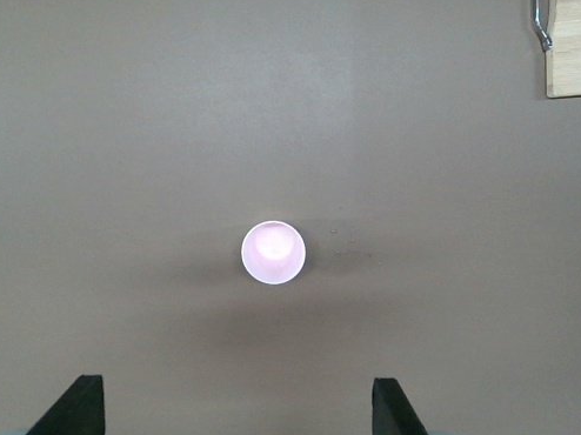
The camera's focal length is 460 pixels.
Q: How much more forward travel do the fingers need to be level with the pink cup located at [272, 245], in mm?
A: About 433 millimeters.
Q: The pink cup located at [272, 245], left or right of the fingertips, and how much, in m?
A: 0.013 meters to the right or so.
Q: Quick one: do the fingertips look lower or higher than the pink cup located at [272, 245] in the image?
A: The fingertips are lower in the image.
